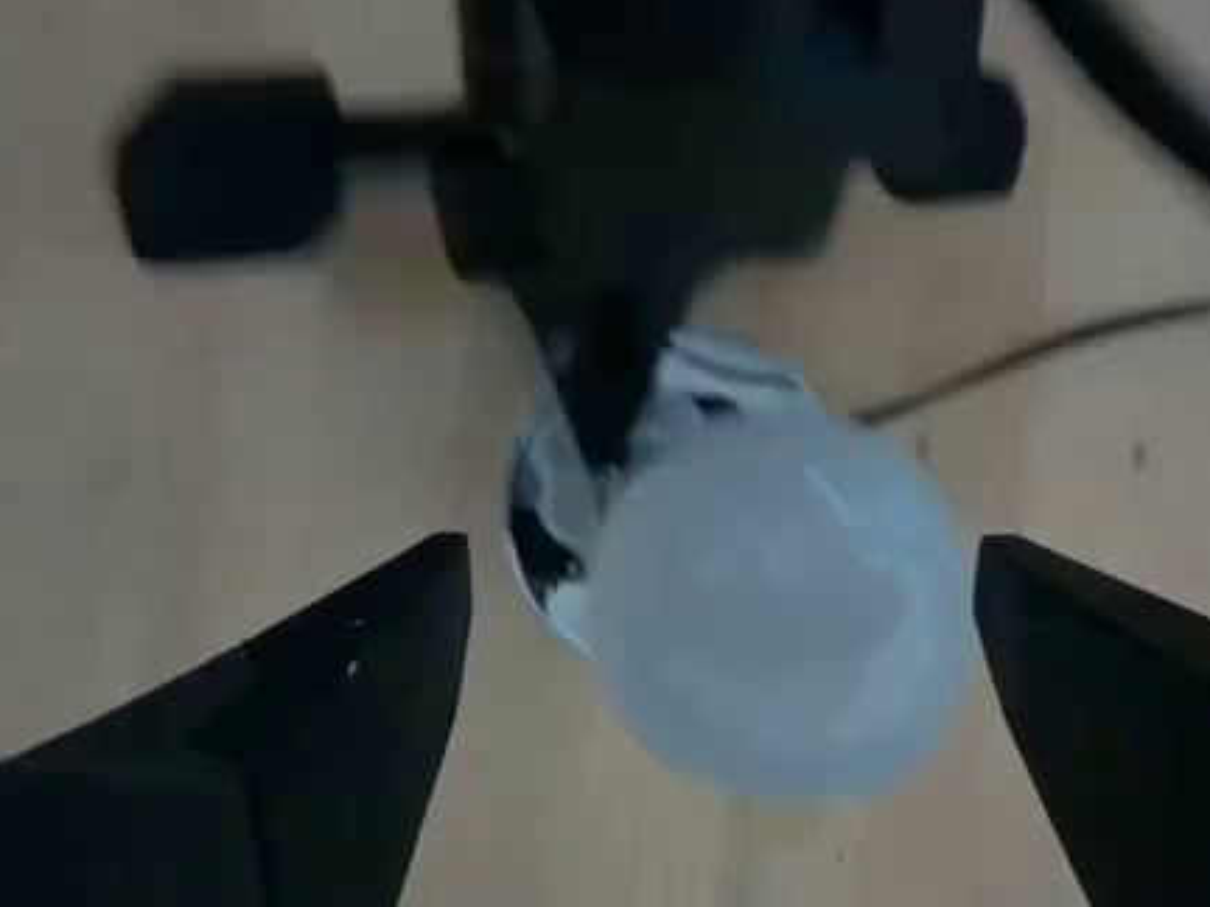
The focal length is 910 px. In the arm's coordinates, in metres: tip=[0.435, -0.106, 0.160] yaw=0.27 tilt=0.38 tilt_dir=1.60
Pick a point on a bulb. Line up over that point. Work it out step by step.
Bulb: at (777, 617)
Going straight down, the gripper lands at: (683, 527)
Gap right in the image ≈ 0.015 m
Gap up in the image ≈ -0.014 m
Image right, in the arm's axes = (cos(yaw), sin(yaw)) = (cos(0.27), sin(0.27)) = (0.964, 0.267)
Image up, in the arm's axes = (-sin(yaw), cos(yaw)) = (-0.267, 0.964)
Move = gap right × image right + gap up × image up = 0.015 × (0.964, 0.267) + (-0.014) × (-0.267, 0.964) = (0.018, -0.009) m
Target = tip + move = (0.435, -0.106) + (0.018, -0.009) = (0.453, -0.115) m
Length of the move = √(0.018² + (-0.009)²) = 0.02012 m
Lined up to begin with (within 0.02 m)? 0.02012 ≥ 0.02, so no
